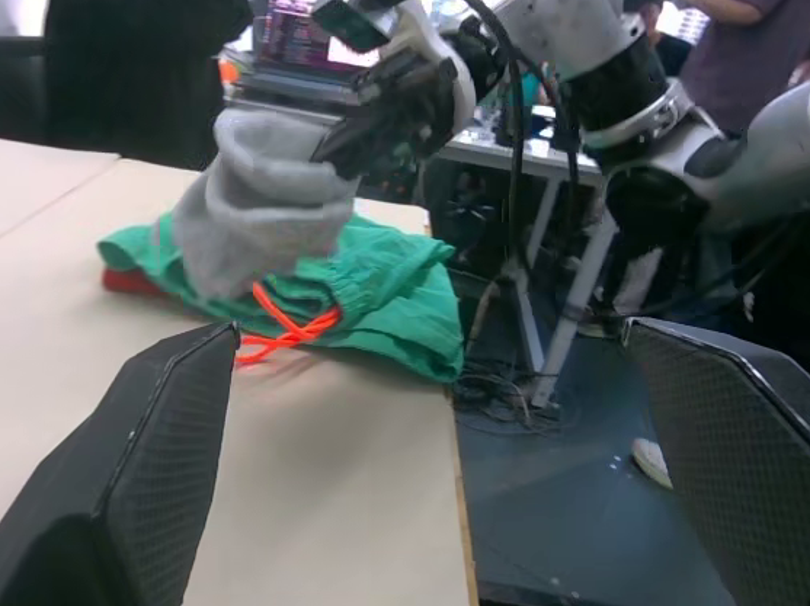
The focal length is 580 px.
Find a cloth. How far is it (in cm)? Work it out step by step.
Pixel: (134, 37)
Edges: (45, 36), (216, 67)
Size in pixels = √((216 - 45)² + (67 - 36)²) = 174 px
Physical size ≈ 26.1 cm
Depth = focal length × physical size / size in pixels = 580 × 26.1 / 174 = 87.0 cm
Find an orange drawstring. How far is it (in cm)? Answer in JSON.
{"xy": [293, 336], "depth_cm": 40.4}
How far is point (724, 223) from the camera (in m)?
0.362
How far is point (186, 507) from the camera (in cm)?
7.2
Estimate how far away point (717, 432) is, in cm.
7.4
